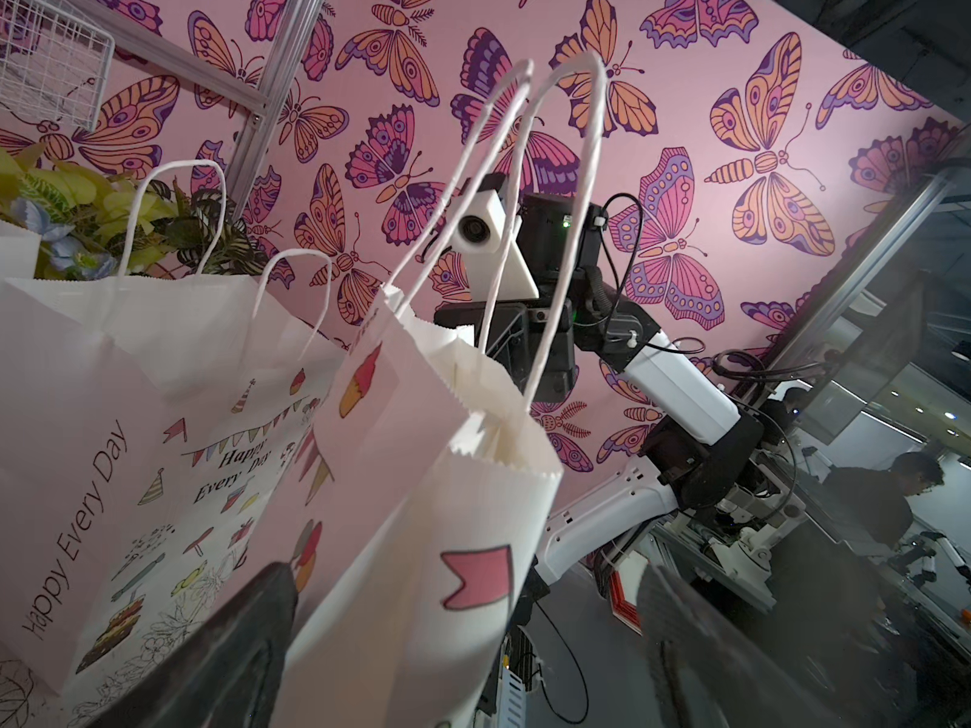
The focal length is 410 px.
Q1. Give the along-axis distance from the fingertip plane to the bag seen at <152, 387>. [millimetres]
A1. 158 millimetres

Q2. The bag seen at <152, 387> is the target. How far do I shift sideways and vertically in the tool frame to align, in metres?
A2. left: 0.199 metres, down: 0.044 metres

